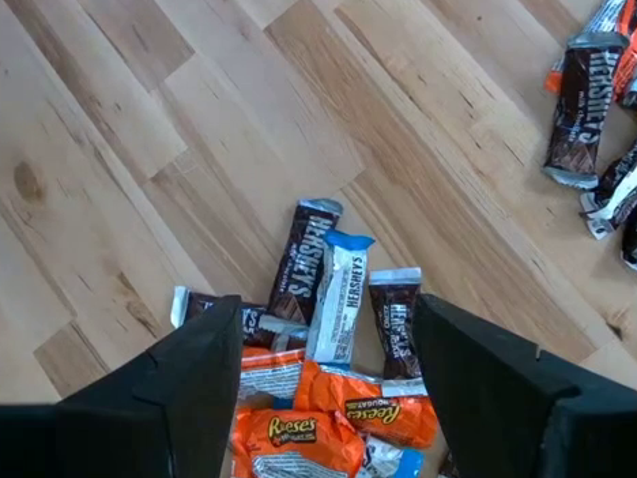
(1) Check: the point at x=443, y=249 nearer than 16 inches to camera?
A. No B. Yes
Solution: B.
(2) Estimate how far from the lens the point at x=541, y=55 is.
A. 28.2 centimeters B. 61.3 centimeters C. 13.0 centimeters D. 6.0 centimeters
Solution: A.
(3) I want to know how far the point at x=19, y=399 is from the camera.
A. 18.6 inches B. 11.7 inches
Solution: B.
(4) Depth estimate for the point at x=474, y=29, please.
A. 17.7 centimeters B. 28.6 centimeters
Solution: B.
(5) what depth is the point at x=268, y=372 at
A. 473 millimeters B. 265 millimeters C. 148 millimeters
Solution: B.
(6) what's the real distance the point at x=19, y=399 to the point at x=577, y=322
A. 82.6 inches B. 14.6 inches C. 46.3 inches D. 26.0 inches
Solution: B.
